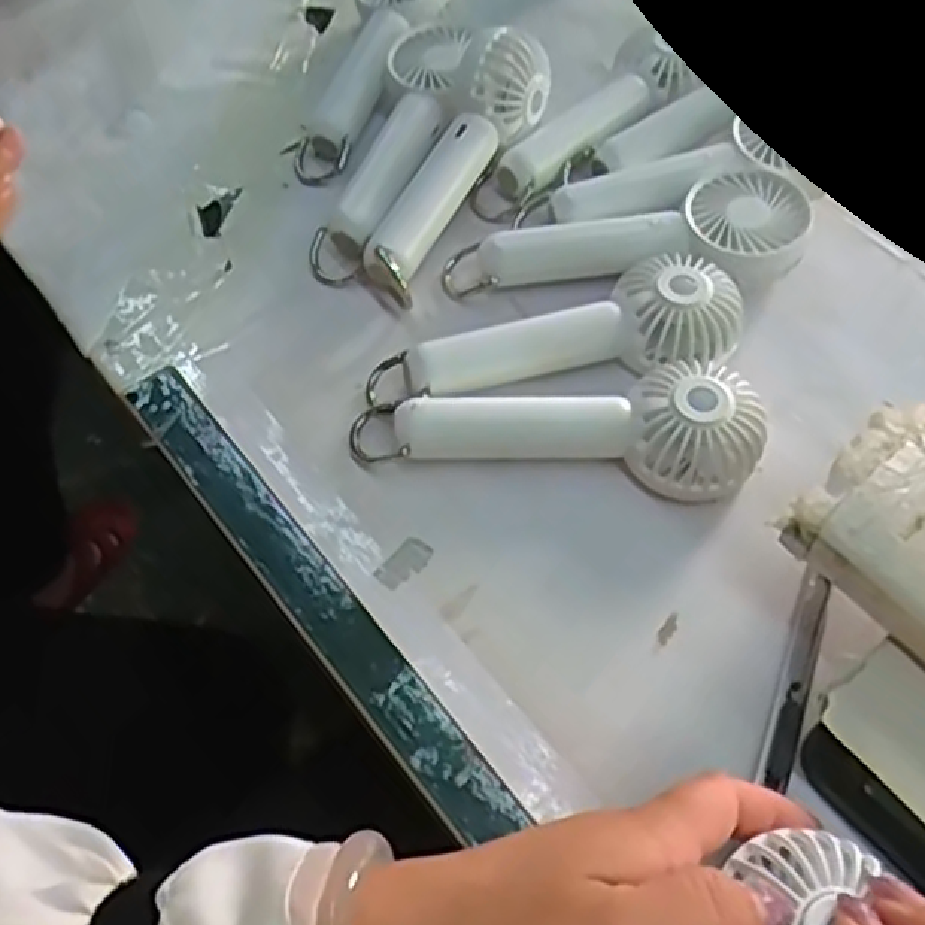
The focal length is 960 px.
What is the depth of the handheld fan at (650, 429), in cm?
39.3
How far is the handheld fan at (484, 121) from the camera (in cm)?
45.7
